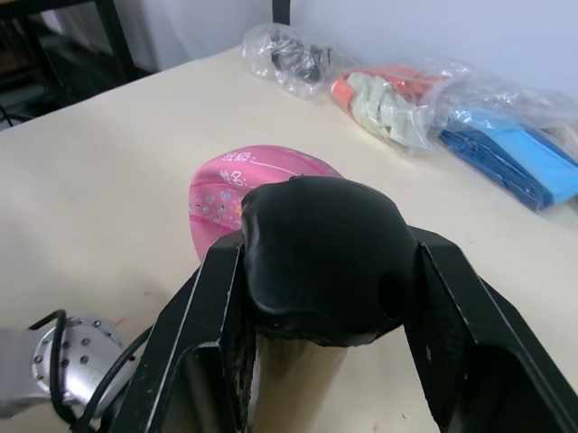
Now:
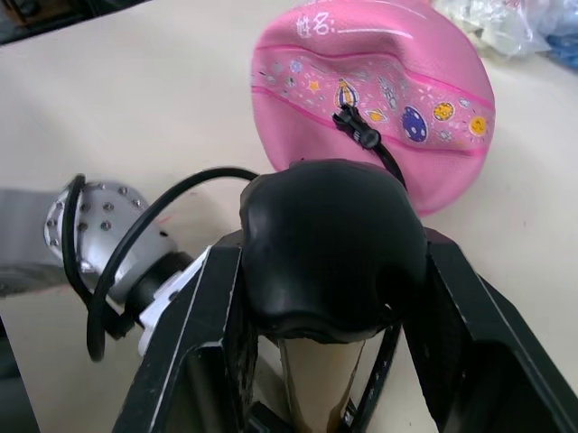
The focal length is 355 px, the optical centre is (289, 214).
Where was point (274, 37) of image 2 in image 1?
[205, 176]
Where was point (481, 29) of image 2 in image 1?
[390, 127]
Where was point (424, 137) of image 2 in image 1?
hidden
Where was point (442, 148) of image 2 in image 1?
hidden
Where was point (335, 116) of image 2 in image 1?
hidden
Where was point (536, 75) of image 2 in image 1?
[435, 164]
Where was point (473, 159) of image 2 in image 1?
hidden
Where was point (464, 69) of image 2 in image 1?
hidden
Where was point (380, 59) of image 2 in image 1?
hidden
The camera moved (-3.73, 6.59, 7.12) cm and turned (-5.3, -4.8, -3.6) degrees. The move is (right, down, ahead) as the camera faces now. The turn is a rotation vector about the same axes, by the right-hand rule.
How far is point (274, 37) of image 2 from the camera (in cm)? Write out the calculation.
In image 1: (205, 176)
Lens distortion: small
Without the rotation = (205, 176) rotated by (5.3, 4.8, 3.6) degrees = (238, 139)
Parallax in y = 139 - 37 = 102 px
Pixels from centre = 139 - 214 = -75 px
Depth = (focal length × move down - pixels from centre × move ahead) / parallax = (355 × 6.59 - (-75) × 7.12) / 102 = (2339.45 - (-534)) / 102 = 2873.45 / 102 = 28.2 cm
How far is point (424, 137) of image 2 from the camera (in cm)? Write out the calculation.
In image 1: hidden, so can't triangulate
Depth by eye ≈ 24.0 cm
